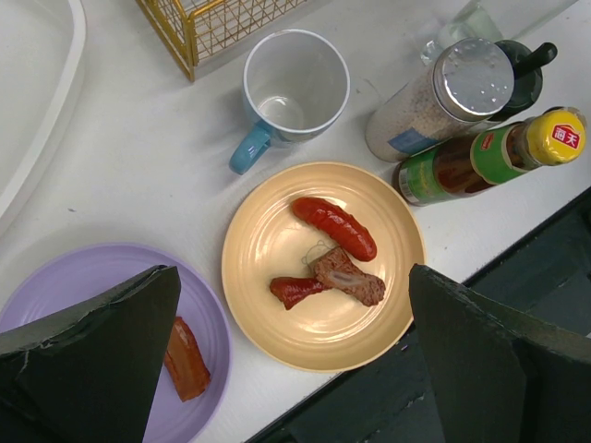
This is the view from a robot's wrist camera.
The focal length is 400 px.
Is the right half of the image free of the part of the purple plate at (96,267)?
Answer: Yes.
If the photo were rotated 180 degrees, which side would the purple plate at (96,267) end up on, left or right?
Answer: Right.
